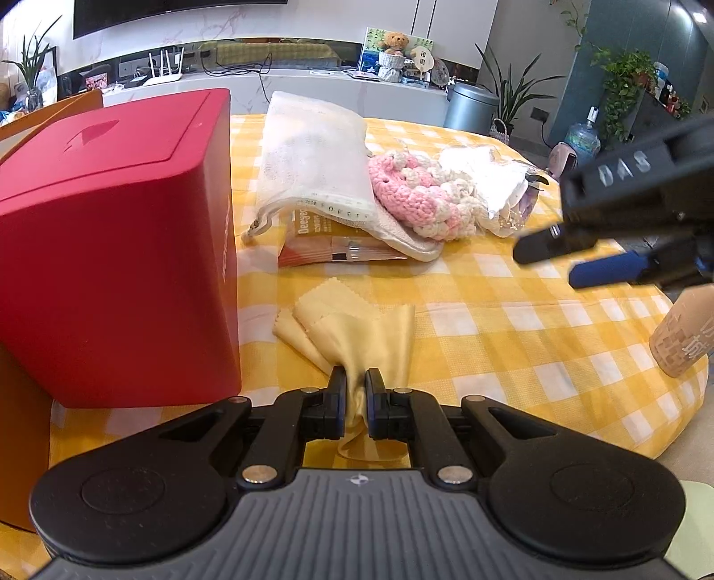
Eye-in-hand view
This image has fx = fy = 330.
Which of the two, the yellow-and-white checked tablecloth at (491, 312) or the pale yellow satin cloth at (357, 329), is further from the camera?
The yellow-and-white checked tablecloth

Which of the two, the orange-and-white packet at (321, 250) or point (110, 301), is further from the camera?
The orange-and-white packet at (321, 250)

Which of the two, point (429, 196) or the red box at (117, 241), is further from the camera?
Point (429, 196)

